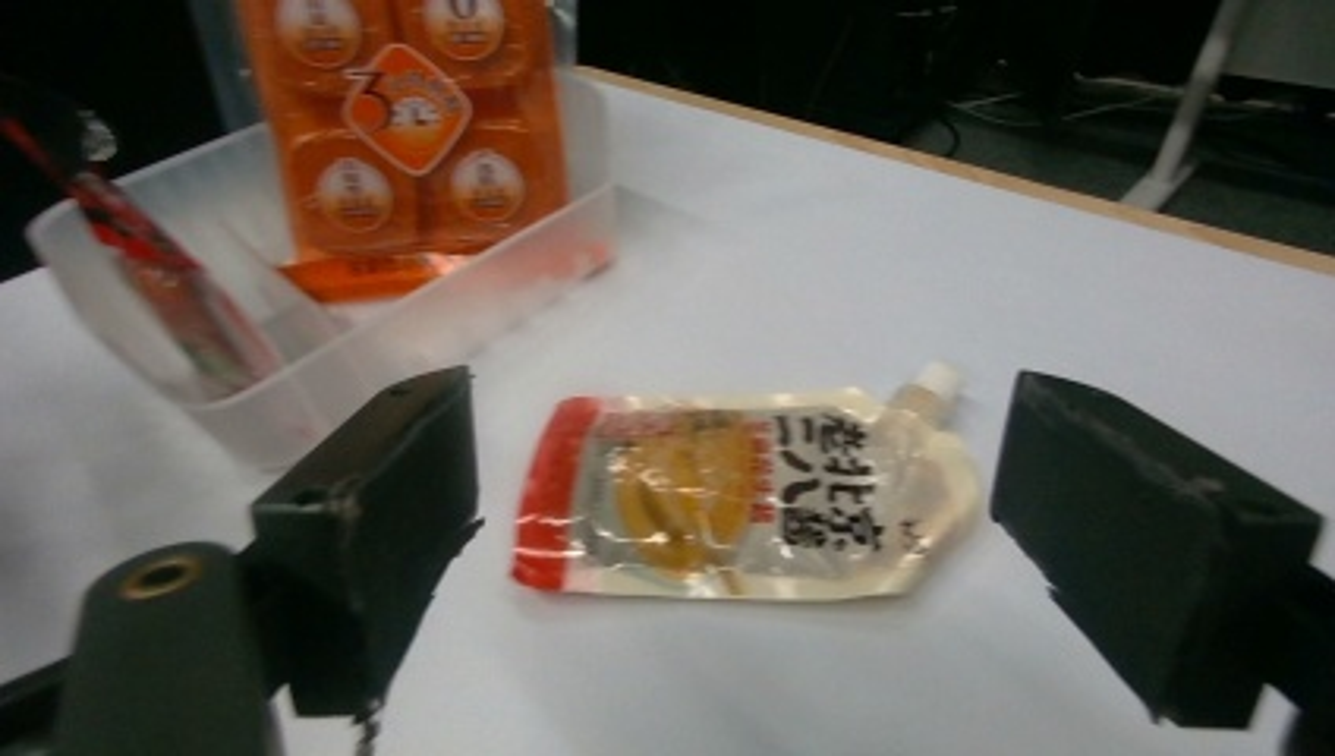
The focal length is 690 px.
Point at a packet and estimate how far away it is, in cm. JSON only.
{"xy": [791, 496], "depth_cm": 24.0}
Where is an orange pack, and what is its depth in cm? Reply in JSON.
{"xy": [404, 83], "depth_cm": 33.4}
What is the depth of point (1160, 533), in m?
0.066
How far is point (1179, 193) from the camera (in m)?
1.459
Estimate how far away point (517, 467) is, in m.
0.284
